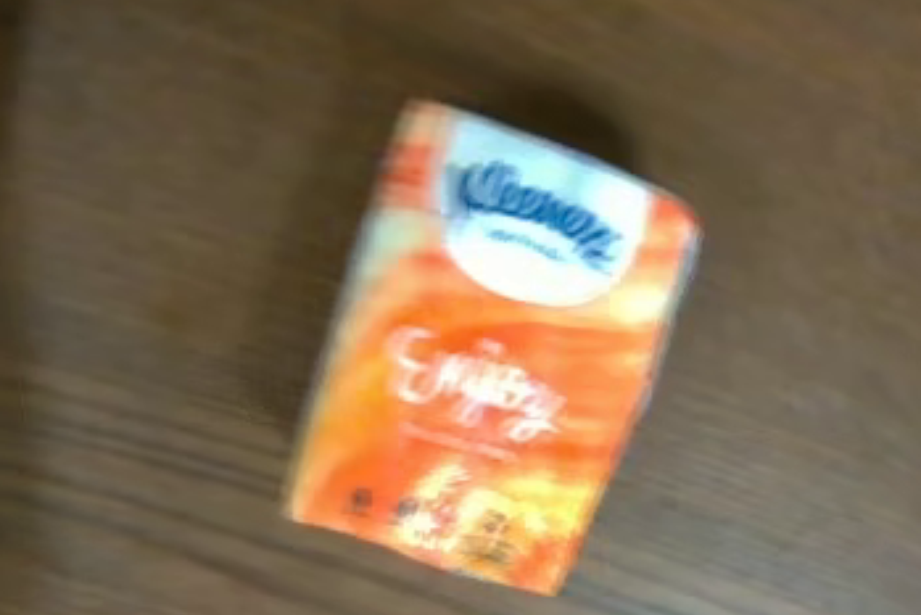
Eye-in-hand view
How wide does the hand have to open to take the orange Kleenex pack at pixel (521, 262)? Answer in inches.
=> ~2.2 in
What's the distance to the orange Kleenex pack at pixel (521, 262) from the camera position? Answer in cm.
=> ~14.2 cm
